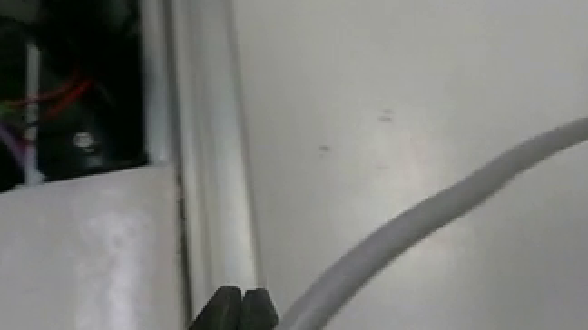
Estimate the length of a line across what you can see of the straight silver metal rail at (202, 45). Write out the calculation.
Physical size ≈ 3.9 cm
Edge pixels: (175, 48), (234, 43)
Size in the image = √((234 - 175)² + (48 - 43)²) = 59 px
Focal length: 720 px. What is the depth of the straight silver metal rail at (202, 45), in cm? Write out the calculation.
Depth = focal length × physical size / size in the image = 720 × 3.9 / 59 = 47.6 cm
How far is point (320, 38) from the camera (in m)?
0.439
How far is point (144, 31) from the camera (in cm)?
45.4
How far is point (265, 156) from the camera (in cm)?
41.5
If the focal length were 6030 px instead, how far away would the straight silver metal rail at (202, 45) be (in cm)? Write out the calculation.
Depth = focal length × physical size / size in the image = 6030 × 3.9 / 59 = 398.6 cm
